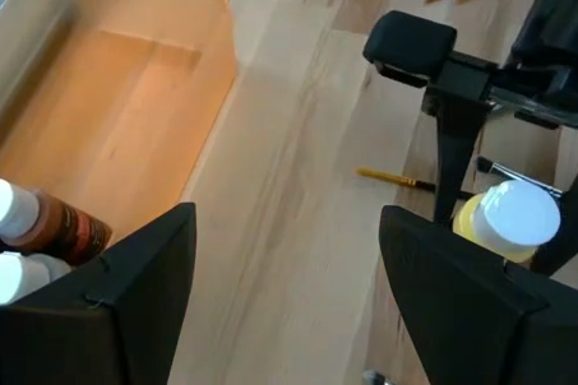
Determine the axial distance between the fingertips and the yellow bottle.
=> About 4.7cm
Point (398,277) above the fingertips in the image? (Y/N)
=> N
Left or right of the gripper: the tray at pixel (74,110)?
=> Left
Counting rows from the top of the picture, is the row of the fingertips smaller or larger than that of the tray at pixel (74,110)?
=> Larger
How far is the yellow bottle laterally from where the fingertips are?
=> Right: 9.0cm
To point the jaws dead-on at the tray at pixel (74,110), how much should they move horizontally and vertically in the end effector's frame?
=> Left: 16.2cm / down: 2.5cm
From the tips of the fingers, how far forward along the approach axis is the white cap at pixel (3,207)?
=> About 8.9cm
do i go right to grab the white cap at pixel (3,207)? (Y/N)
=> N
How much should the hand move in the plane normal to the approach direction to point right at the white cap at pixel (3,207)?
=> Left: 13.6cm / down: 3.8cm
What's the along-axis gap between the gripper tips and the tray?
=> About 24.8cm
